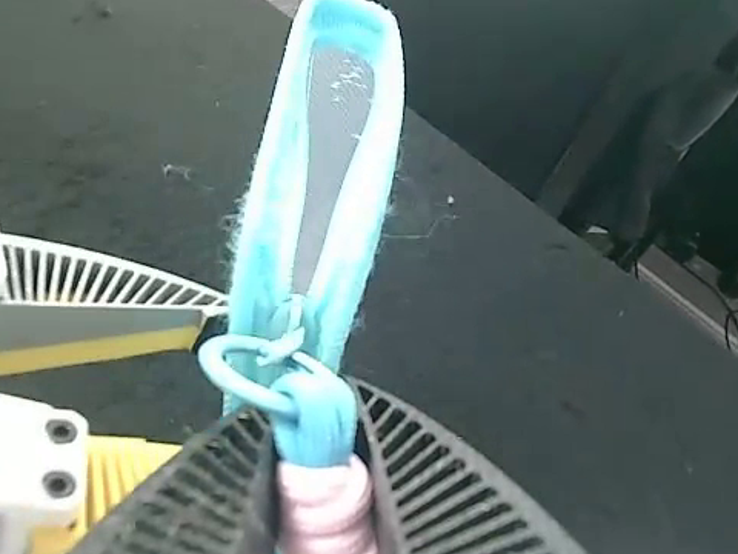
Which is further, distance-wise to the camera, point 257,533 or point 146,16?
point 146,16

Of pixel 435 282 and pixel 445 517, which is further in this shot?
pixel 435 282

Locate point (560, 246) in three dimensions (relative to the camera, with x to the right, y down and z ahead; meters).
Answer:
(0.130, -0.020, 0.474)

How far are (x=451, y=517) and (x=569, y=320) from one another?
1.179 feet

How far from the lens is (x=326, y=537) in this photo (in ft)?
0.358

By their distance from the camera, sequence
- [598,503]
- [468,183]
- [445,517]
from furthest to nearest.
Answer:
1. [468,183]
2. [598,503]
3. [445,517]

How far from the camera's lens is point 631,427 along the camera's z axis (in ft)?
1.293

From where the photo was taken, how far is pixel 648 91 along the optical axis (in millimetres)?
689

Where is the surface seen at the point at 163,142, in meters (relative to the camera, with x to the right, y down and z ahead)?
(-0.131, -0.086, 0.444)

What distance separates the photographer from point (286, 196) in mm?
139

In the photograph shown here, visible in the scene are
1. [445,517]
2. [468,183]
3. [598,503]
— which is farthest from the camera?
[468,183]

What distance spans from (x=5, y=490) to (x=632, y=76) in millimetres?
675

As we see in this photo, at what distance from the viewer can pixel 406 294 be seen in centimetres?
41.5

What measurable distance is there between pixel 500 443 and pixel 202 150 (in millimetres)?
257

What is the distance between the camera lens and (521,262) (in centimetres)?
45.6

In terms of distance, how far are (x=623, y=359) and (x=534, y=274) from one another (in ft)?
0.246

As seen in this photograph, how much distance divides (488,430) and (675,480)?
0.107 metres

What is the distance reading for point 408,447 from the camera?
10.9 centimetres

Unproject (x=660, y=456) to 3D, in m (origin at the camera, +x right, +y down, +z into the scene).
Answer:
(0.161, 0.099, 0.387)

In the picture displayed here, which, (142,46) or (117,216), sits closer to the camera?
(117,216)

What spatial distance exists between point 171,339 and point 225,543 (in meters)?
0.120

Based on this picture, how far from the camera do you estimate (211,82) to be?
0.491 m

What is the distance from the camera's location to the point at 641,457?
1.257ft
